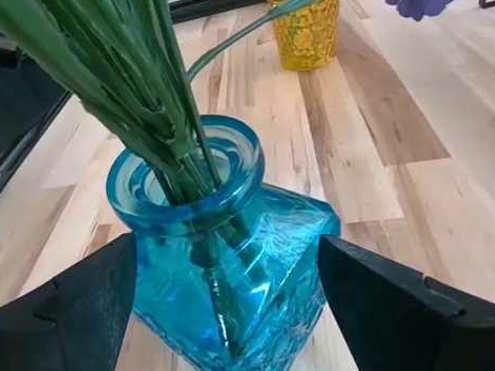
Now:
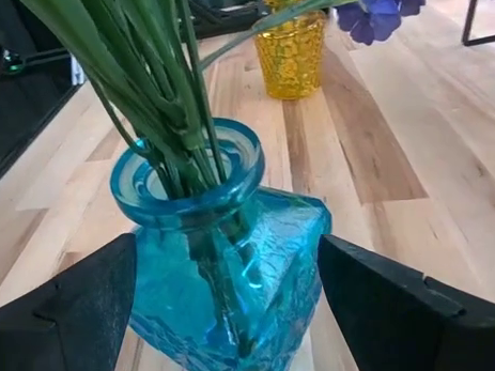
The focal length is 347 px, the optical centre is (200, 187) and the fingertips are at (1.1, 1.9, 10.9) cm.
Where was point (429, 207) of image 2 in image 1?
[452, 166]
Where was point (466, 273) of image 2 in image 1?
[493, 226]
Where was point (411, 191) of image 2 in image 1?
[433, 152]
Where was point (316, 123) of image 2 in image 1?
[334, 92]
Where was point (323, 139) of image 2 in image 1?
[342, 107]
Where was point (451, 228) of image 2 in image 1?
[475, 185]
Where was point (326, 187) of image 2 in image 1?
[349, 152]
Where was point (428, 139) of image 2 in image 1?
[447, 102]
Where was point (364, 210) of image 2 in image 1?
[387, 171]
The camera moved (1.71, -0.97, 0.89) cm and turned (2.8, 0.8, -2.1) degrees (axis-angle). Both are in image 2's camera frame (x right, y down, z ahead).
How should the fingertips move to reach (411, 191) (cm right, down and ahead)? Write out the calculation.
Match in image 1: (433, 152)
Lens distortion: small, but the parallax is too slight for a reliable depth
Depth ≈ 23.7 cm
Right of the camera = (x - centre x) * depth / focal length = (411 - 200) * 23.7 / 347 = 14.4 cm
Down from the camera = (y - centre y) * depth / focal length = (191 - 187) * 23.7 / 347 = 0.3 cm
Offset = (right, down, depth) - fingertips = (14.4, 0.3, 23.7) - (1.1, 1.9, 10.9) = (13.3, -1.6, 12.8) cm
Between the fingers? no
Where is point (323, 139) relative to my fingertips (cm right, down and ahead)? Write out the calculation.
Match in image 1: (342, 107)
Lens distortion: small
Corrected for the turn = (342, 107) rotated by (-2.8, -0.8, 2.1) degrees = (338, 130)
Disparity in x = 338 - 323 = 15 px
Pixels from centre = 338 - 200 = 138 px
Depth = (focal length * move right - pixels from centre * move ahead) / disparity = (347 * 1.71 - 138 * 0.89) / 15 = (593.37 - 122.82) / 15 = 470.55 / 15 = 31.4 cm
Right of the camera = (x - centre x) * depth / focal length = (323 - 200) * 31.4 / 347 = 11.1 cm
Down from the camera = (y - centre y) * depth / focal length = (139 - 187) * 31.4 / 347 = -4.3 cm
Offset = (right, down, depth) - fingertips = (11.1, -4.3, 31.4) - (1.1, 1.9, 10.9) = (10.0, -6.2, 20.5) cm
Between the fingers? no
